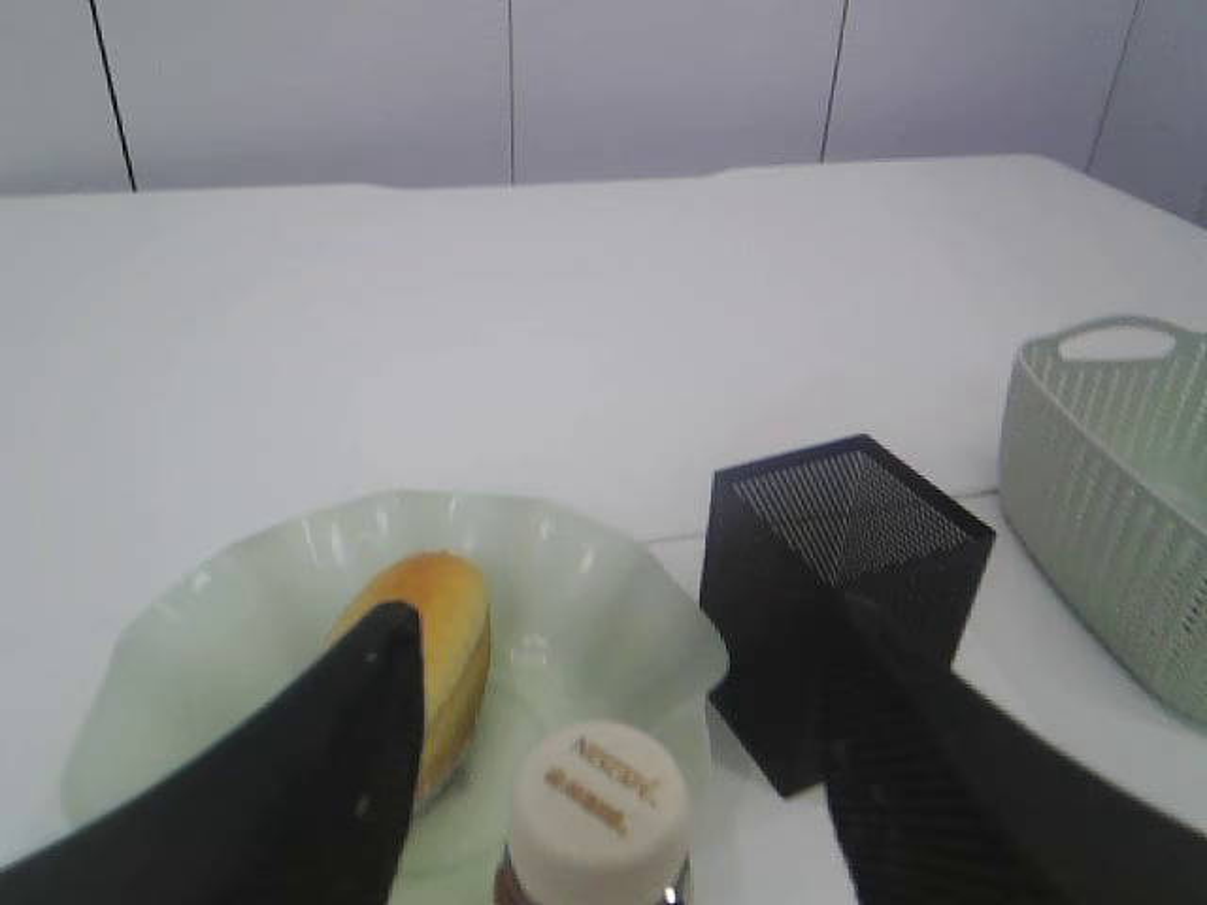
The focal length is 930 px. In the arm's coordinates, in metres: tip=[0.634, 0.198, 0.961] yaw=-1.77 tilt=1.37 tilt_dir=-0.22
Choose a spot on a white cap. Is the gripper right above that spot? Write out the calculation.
White cap: at (596, 838)
Spot straight below the gripper: (595, 896)
Error right in the image ≈ 0.000 m
Error up in the image ≈ 0.008 m
Image right, in the arm's axes = (cos(yaw), sin(yaw)) = (cos(-1.77), sin(-1.77)) = (-0.198, -0.980)
Image up, in the arm's axes = (-sin(yaw), cos(yaw)) = (0.980, -0.198)
Move = error right × image right + error up × image up = 0.000 × (-0.198, -0.980) + 0.008 × (0.980, -0.198) = (0.008, -0.002) m
Target = tip + move = (0.634, 0.198) + (0.008, -0.002) = (0.642, 0.196) m
Length of the move = √(0.008² + (-0.002)²) = 0.008 m
Lined up (within 0.02 m)? 0.008 < 0.02, so yes
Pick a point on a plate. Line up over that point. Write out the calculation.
Plate: at (596, 636)
Spot straight below the gripper: (595, 896)
Error right in the image ≈ 0.008 m
Error up in the image ≈ 0.191 m
Image right, in the arm's axes = (cos(yaw), sin(yaw)) = (cos(-1.77), sin(-1.77)) = (-0.198, -0.980)
Image up, in the arm's axes = (-sin(yaw), cos(yaw)) = (0.980, -0.198)
Move = error right × image right + error up × image up = 0.008 × (-0.198, -0.980) + 0.191 × (0.980, -0.198) = (0.186, -0.046) m
Target = tip + move = (0.634, 0.198) + (0.186, -0.046) = (0.820, 0.152) m
Length of the move = √(0.186² + (-0.046)²) = 0.192 m
Lined up before moving (within 0.02 m)? 0.192 ≥ 0.02, so no
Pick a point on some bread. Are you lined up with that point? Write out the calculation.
Bread: at (442, 585)
Spot straight below the gripper: (595, 896)
Error right in the image ≈ -0.053 m
Error up in the image ≈ 0.179 m
Image right, in the arm's axes = (cos(yaw), sin(yaw)) = (cos(-1.77), sin(-1.77)) = (-0.198, -0.980)
Image up, in the arm's axes = (-sin(yaw), cos(yaw)) = (0.980, -0.198)
Move = error right × image right + error up × image up = -0.053 × (-0.198, -0.980) + 0.179 × (0.980, -0.198) = (0.186, 0.016) m
Target = tip + move = (0.634, 0.198) + (0.186, 0.016) = (0.820, 0.214) m
Length of the move = √(0.186² + 0.016²) = 0.187 m
Lined up (within 0.02 m)? 0.187 ≥ 0.02, so no
